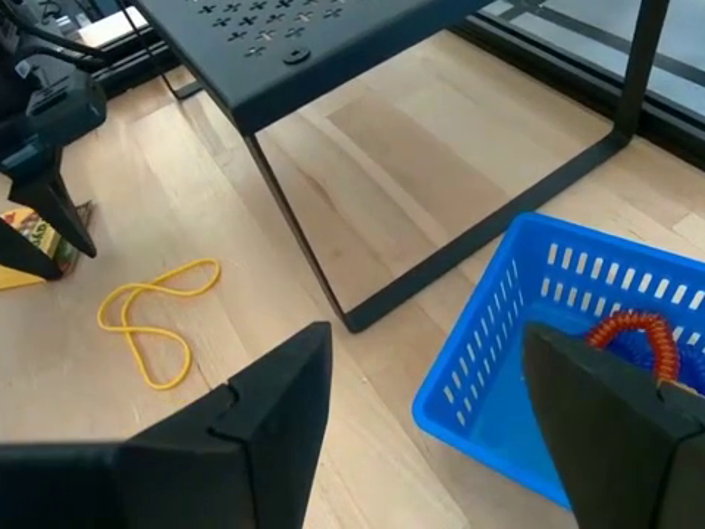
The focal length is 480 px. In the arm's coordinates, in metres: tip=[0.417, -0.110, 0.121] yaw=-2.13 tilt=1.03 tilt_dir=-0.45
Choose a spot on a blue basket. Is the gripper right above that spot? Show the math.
Blue basket: at (569, 274)
Going straight down, the gripper lands at: (459, 446)
Gap right in the picture: about 0.059 m
Gap up in the picture: about 0.084 m
Picture right, in the arm's axes = (cos(yaw), sin(yaw)) = (cos(-2.13), sin(-2.13)) = (-0.531, -0.848)
Picture up, in the arm's axes = (-sin(yaw), cos(yaw)) = (0.848, -0.531)
Move = gap right * picture right + gap up * picture up = 0.059 * (-0.531, -0.848) + 0.084 * (0.848, -0.531) = (0.040, -0.095) m
Goal = tip + move = (0.417, -0.110) + (0.040, -0.095) = (0.457, -0.205) m
Length of the move = sqrt(0.040^2 + (-0.095)^2) = 0.103 m
Lined up (within 0.02 m)? 0.103 >= 0.02, so no
